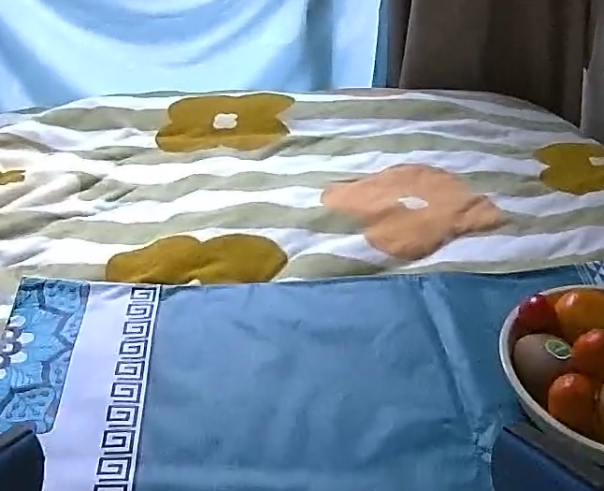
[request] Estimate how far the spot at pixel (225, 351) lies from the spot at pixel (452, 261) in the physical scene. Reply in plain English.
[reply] The direct distance between the spot at pixel (452, 261) and the spot at pixel (225, 351) works out to 56.0 cm.
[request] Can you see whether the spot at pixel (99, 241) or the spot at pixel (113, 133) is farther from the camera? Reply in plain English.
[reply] In this photo, of the spot at pixel (99, 241) and the spot at pixel (113, 133), the more distant one is the spot at pixel (113, 133).
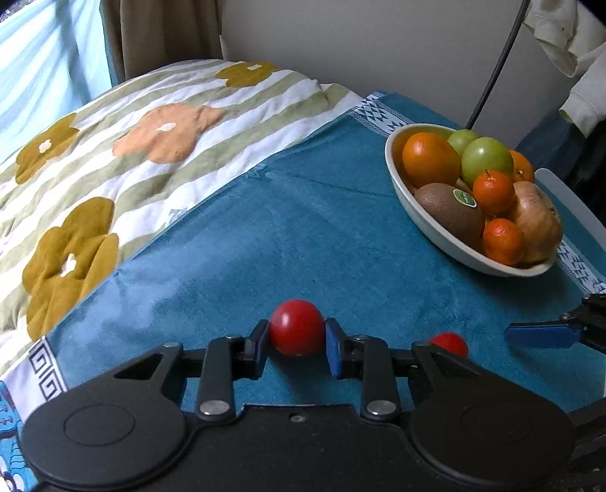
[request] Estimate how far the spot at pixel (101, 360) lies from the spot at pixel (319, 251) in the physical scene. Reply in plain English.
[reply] The direct distance between the spot at pixel (319, 251) and the spot at pixel (101, 360) works out to 17.3 cm.
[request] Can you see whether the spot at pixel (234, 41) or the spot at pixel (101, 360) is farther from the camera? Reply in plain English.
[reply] In this photo, of the spot at pixel (234, 41) and the spot at pixel (101, 360), the more distant one is the spot at pixel (234, 41).
